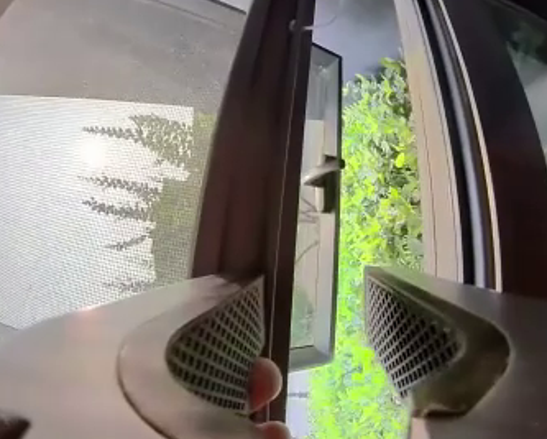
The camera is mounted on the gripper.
Could you estimate how far the bar seen at (284, 138) is from the camera? Answer: It's 118 millimeters away.
Distance of pixel (280, 214) from camera < 200 millimeters? Return a boolean. Answer: true
please estimate depth for pixel (539, 48) Answer: I'd estimate 308 millimeters.
I'm trying to figure out if pixel (460, 89) or pixel (500, 10) is closer to the camera. Which? Answer: The closer one is pixel (460, 89).
how about pixel (250, 250), is it farther than 200 millimeters from the camera
Return a boolean. Answer: false
Depth to pixel (247, 191), please. Answer: The depth is 116 millimeters.
